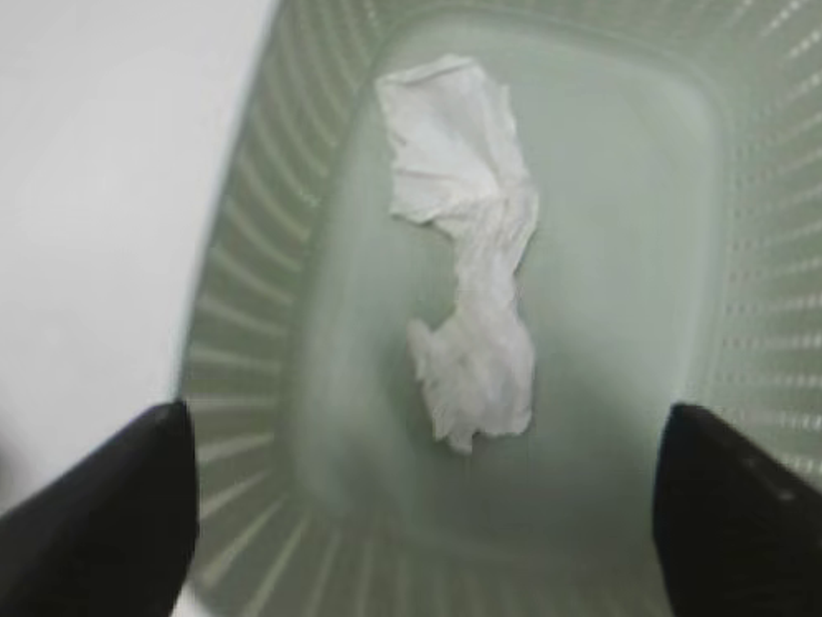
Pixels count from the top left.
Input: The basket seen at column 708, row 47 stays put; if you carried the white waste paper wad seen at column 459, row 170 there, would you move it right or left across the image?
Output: right
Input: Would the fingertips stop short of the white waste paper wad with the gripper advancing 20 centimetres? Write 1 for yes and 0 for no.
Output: 0
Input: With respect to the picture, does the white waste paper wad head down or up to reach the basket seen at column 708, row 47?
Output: up
